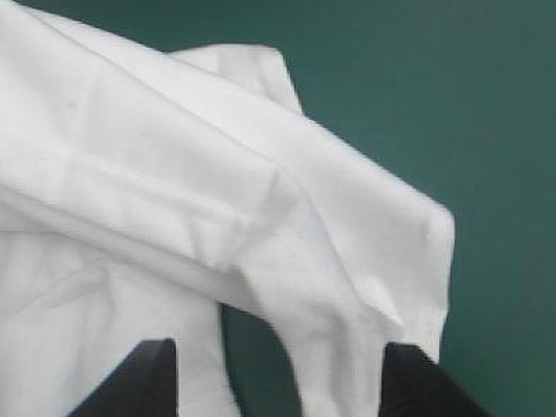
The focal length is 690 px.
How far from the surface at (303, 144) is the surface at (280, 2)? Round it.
6 cm.
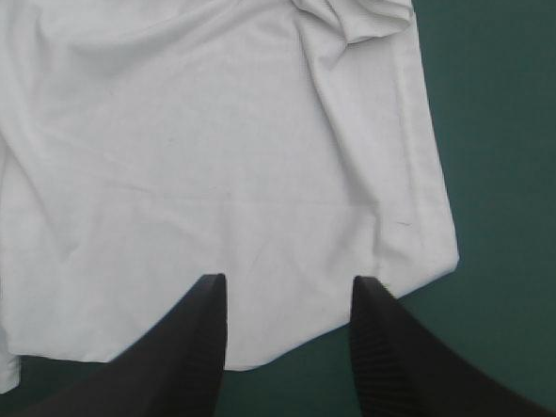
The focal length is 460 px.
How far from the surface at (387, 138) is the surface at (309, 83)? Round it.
8 cm.
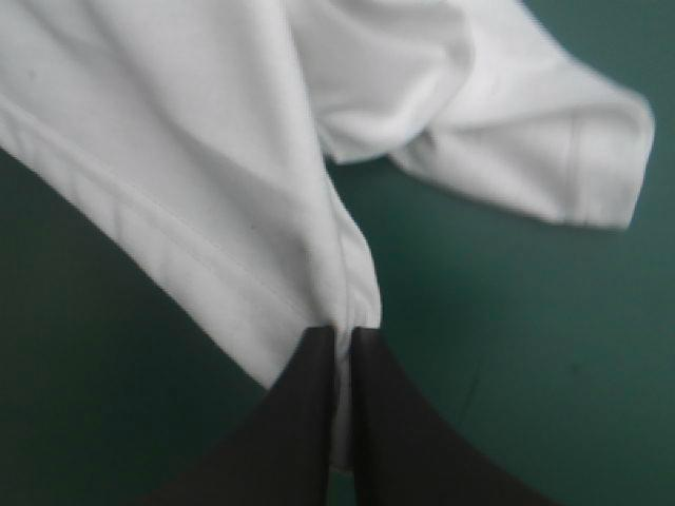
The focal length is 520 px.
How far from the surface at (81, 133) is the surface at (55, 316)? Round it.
7 cm.
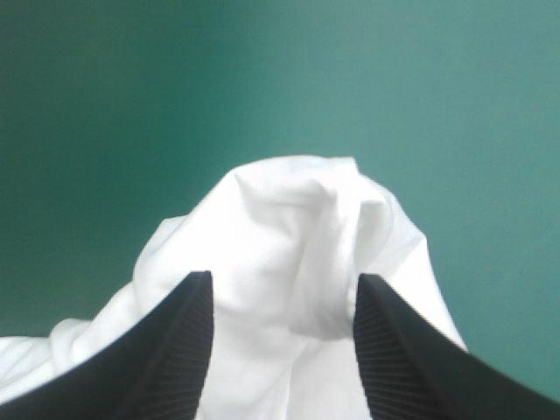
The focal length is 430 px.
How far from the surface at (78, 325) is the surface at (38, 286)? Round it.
3 cm.
